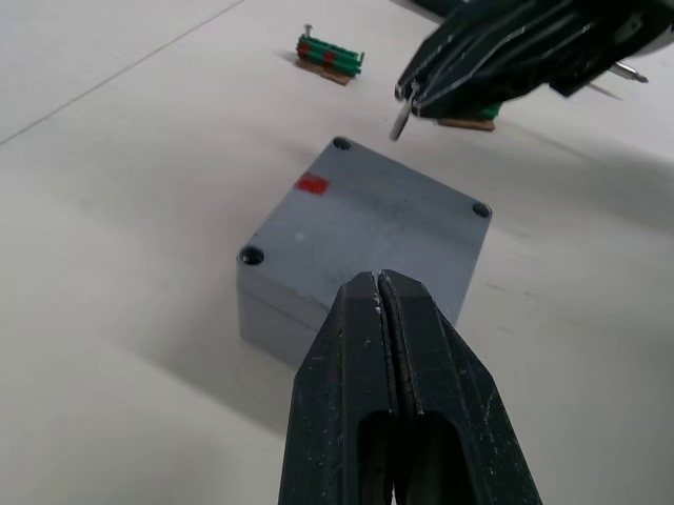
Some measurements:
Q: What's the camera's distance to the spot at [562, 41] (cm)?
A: 12.3 cm
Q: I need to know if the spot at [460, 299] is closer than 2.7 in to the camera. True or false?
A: false
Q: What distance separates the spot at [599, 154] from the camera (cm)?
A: 29.8 cm
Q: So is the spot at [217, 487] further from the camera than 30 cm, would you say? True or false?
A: false
